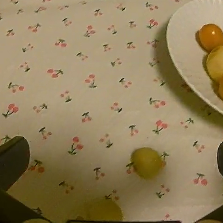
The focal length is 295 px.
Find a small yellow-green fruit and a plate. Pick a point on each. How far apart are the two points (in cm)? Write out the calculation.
Small yellow-green fruit: pixel (147, 161), depth ≈ 24.5 cm
Plate: pixel (179, 40), depth ≈ 32.1 cm
Offset in the image plane ≈ 12.0 cm
Depth offset = 32.1 - 24.5 = 7.6 cm
Straight-line distance = √(offset in the image plane² + depth offset²) = √(12.0² + 7.6²) = 14.2 cm
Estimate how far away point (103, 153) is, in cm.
26.3
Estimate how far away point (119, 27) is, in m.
0.376
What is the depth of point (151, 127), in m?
0.288
